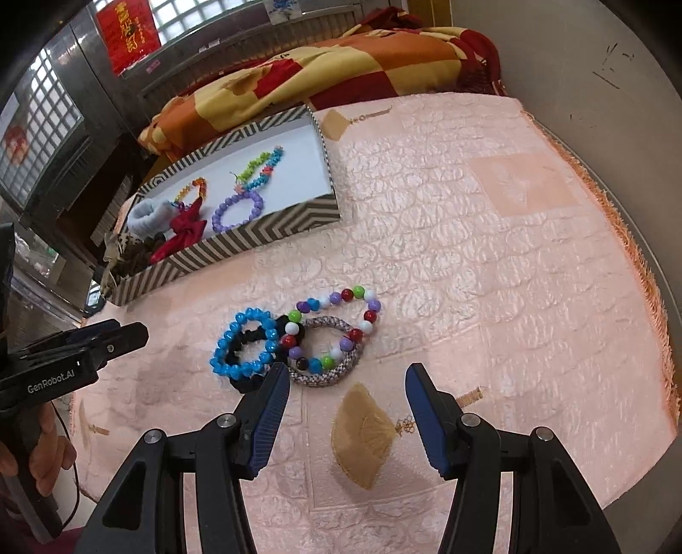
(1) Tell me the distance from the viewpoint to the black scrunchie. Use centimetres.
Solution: 17.5cm.
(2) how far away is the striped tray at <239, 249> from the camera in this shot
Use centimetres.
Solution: 24.1cm.
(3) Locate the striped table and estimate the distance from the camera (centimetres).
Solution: Not in this picture.
